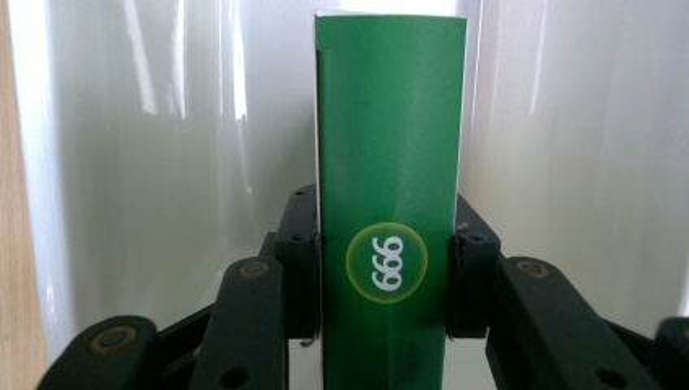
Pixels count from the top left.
Which one's nearer, point (239, 60) or point (556, 301)? Answer in a sentence.
Point (556, 301) is nearer.
Less than 41 centimeters between the lens and point (59, 132)? (Y/N)
Y
What distance separates point (151, 307) from the camera? Tell me briefly.
About 21.2 centimeters from the camera.
how far apart point (59, 132) and point (151, 307)
Tell me briefly.
Approximately 11.1 centimeters.
How far is point (556, 301) from point (351, 121)? Tell me briefly.
roughly 5.1 centimeters
